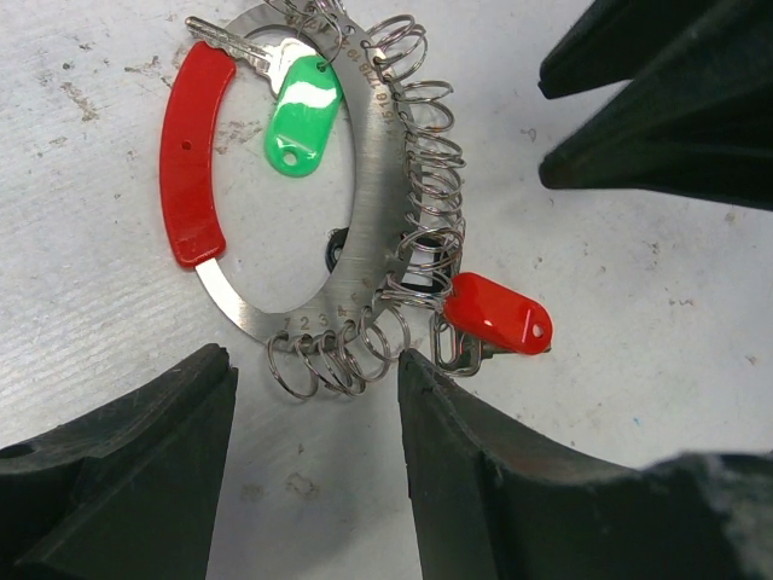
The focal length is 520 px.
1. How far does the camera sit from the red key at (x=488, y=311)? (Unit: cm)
Depth: 19.4 centimeters.
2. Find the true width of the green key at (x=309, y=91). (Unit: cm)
Approximately 2.1 centimeters.
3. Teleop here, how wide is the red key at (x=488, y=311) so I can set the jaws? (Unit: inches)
0.9 inches, roughly.
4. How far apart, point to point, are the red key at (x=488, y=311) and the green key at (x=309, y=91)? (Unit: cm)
Roughly 10.5 centimeters in a straight line.
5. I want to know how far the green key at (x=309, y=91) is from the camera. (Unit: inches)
Approximately 7.6 inches.
